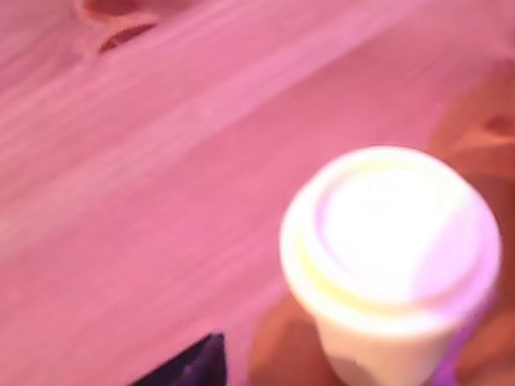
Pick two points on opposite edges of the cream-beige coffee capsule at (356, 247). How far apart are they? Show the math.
Actual size ≈ 3.5 cm
Edge pixels: (291, 201), (466, 325)
Apparent size = √((466 − 291)² + (325 − 201)²) = 214 px
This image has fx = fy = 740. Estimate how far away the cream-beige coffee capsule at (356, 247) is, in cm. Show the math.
Depth = focal length × actual size / apparent size = 740 × 3.5 / 214 = 12.1 cm
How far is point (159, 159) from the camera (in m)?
0.18
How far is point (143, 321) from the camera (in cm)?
15.6
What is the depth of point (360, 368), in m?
0.13
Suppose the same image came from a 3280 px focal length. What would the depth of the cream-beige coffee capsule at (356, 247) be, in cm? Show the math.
Depth = focal length × actual size / apparent size = 3280 × 3.5 / 214 = 53.6 cm
